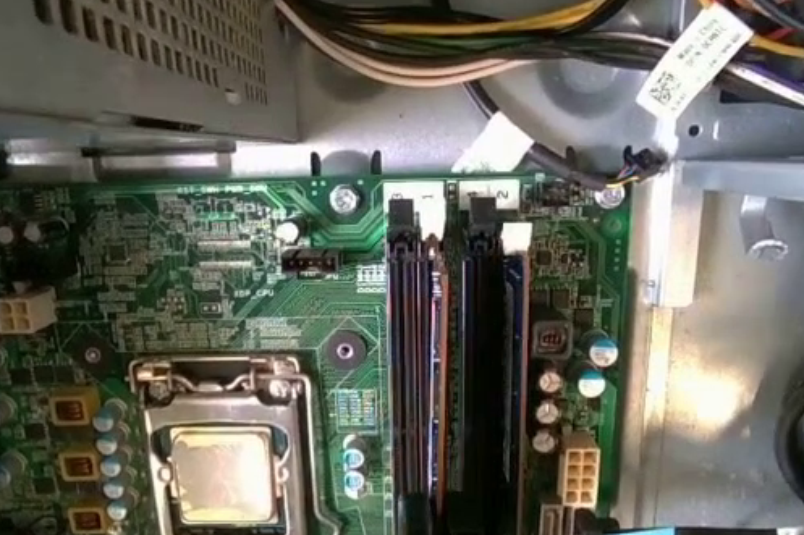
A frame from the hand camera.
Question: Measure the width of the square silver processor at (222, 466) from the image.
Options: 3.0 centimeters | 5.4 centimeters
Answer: 3.0 centimeters

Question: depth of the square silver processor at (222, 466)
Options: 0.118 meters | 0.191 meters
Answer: 0.191 meters

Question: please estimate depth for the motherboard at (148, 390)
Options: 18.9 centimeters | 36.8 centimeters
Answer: 18.9 centimeters

